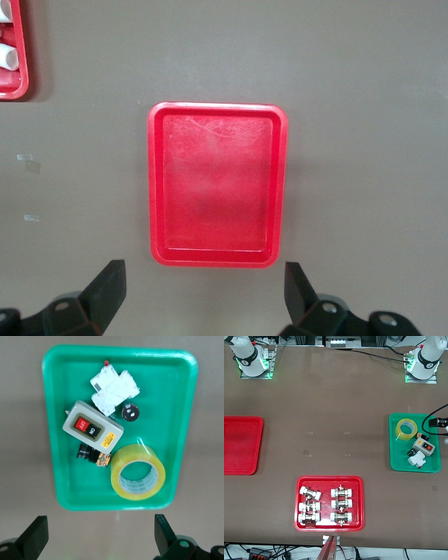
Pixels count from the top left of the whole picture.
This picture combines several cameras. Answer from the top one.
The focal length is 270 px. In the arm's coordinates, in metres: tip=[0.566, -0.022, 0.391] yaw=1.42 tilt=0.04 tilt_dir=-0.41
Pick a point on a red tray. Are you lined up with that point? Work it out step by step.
Red tray: at (214, 181)
Spot straight below the gripper: (220, 168)
Gap right in the picture ≈ -0.012 m
Gap up in the picture ≈ -0.026 m
Picture right, in the arm's axes = (cos(yaw), sin(yaw)) = (cos(1.42), sin(1.42)) = (0.150, 0.989)
Picture up, in the arm's axes = (-sin(yaw), cos(yaw)) = (-0.989, 0.150)
Move = gap right · picture right + gap up · picture up = -0.012 · (0.150, 0.989) + (-0.026) · (-0.989, 0.150) = (0.024, -0.016) m
Goal = tip + move = (0.566, -0.022) + (0.024, -0.016) = (0.590, -0.038) m
Length of the move = √(0.024² + (-0.016)²) = 0.029 m
Lined up (within 0.02 m)? 0.029 ≥ 0.02, so no
